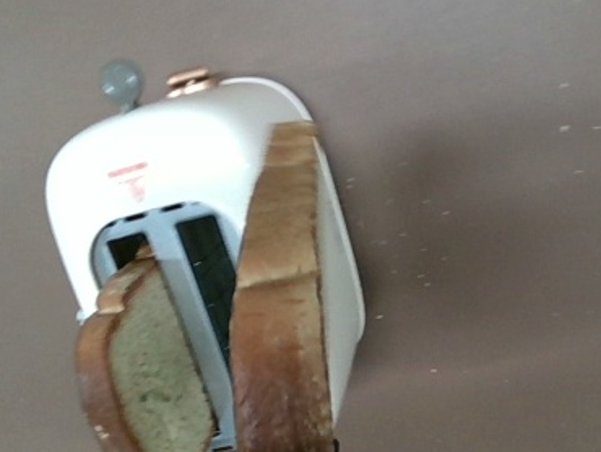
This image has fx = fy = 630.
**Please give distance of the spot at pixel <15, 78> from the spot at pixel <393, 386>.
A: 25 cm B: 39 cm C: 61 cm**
B: 39 cm

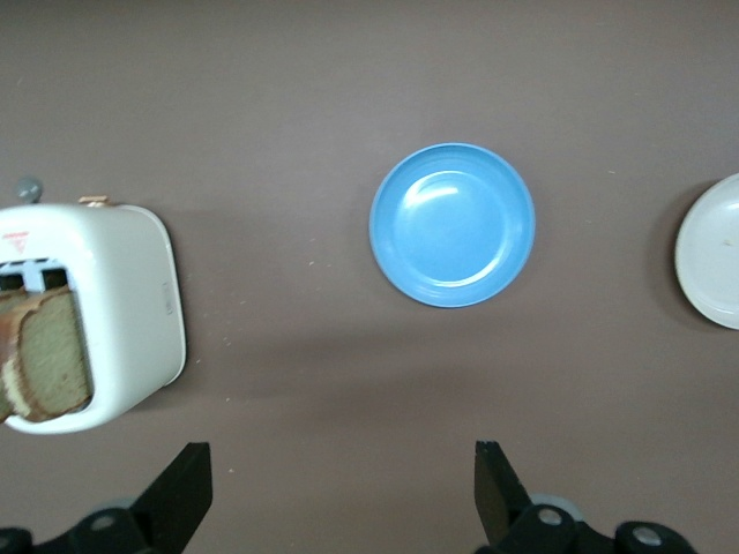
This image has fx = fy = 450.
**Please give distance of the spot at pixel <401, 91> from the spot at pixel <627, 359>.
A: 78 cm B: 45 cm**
B: 45 cm

